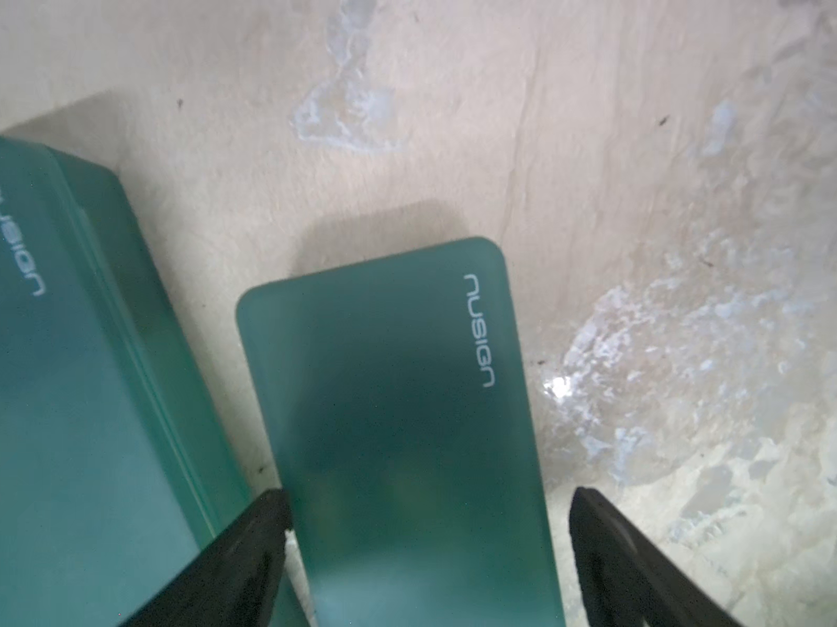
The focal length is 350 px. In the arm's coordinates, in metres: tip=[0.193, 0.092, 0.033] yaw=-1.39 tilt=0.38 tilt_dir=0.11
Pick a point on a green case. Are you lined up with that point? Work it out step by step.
Green case: at (385, 353)
Going straight down, the gripper lands at: (431, 513)
Offset right in the picture ≈ -0.012 m
Offset up in the picture ≈ 0.041 m
Picture right, in the arm's axes = (cos(yaw), sin(yaw)) = (cos(-1.39), sin(-1.39)) = (0.180, -0.984)
Picture up, in the arm's axes = (-sin(yaw), cos(yaw)) = (0.984, 0.180)
Move = offset right × picture right + offset up × picture up = -0.012 × (0.180, -0.984) + 0.041 × (0.984, 0.180) = (0.038, 0.019) m
Goal = tip + move = (0.193, 0.092) + (0.038, 0.019) = (0.231, 0.111) m
Distance to move = √(0.038² + 0.019²) = 0.042 m
Lined up (within 0.02 m)? 0.042 ≥ 0.02, so no
